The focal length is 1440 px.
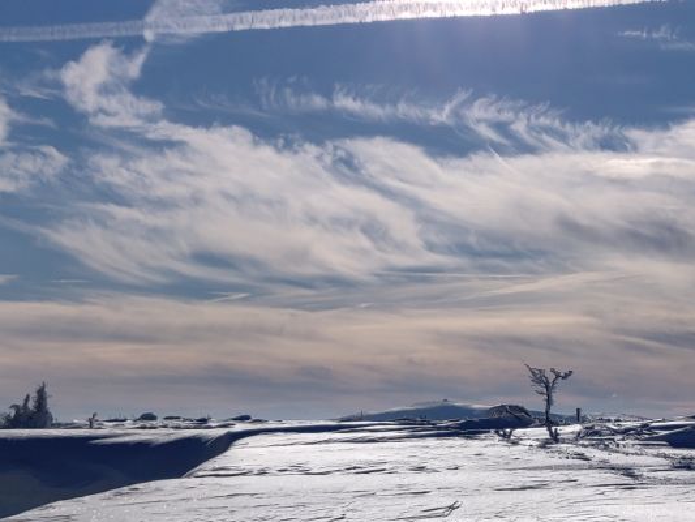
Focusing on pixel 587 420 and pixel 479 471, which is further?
pixel 587 420

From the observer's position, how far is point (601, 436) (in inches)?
2029

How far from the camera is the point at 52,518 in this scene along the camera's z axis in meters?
27.2

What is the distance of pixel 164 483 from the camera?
35.1 m

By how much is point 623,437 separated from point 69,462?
63.9ft

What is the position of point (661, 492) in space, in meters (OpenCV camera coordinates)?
(6.33, 4.69, 28.55)

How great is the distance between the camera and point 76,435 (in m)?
54.8

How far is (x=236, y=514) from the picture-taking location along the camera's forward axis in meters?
26.9

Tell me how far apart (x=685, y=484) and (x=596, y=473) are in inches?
155

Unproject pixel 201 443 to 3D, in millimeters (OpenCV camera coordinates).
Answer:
(-5222, 6646, 53314)

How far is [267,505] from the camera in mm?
28404

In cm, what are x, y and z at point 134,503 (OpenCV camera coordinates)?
(-418, 484, 2938)

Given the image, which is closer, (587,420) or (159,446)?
(159,446)

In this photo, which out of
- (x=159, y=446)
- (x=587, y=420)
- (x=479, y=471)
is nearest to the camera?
(x=479, y=471)

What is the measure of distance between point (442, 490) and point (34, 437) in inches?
1093

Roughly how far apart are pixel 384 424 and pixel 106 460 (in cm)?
1349

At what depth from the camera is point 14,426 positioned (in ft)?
224

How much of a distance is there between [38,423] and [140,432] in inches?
528

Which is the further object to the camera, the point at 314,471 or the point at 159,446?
the point at 159,446

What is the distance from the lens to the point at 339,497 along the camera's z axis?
29444 millimetres

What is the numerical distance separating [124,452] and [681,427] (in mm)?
20126

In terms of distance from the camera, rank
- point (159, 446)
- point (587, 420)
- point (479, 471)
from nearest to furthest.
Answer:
point (479, 471) → point (159, 446) → point (587, 420)

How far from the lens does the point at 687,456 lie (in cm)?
4109
